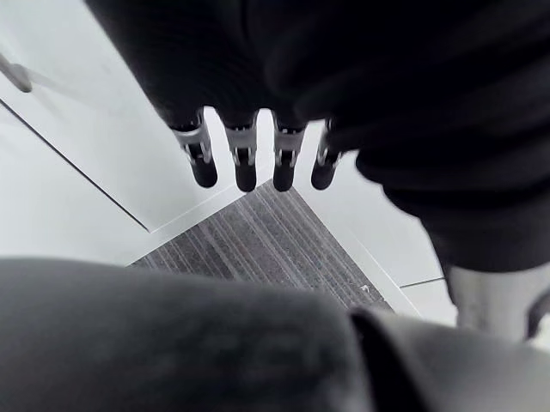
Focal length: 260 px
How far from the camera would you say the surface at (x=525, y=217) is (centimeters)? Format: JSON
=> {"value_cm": 6.7}
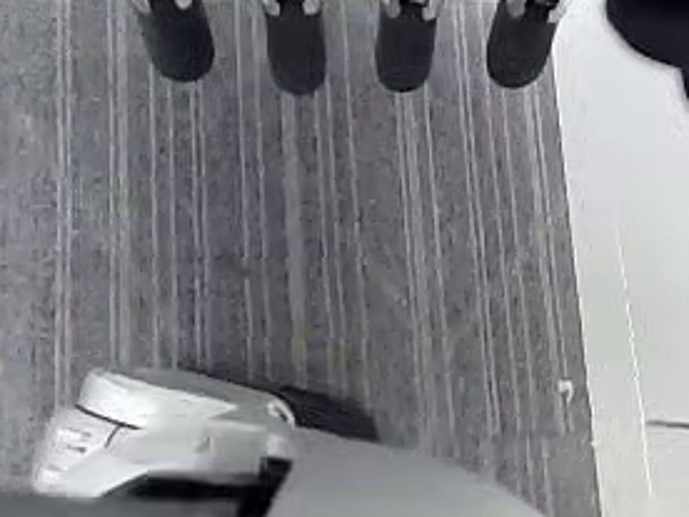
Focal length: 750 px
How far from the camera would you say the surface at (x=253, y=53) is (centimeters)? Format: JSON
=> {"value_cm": 69.3}
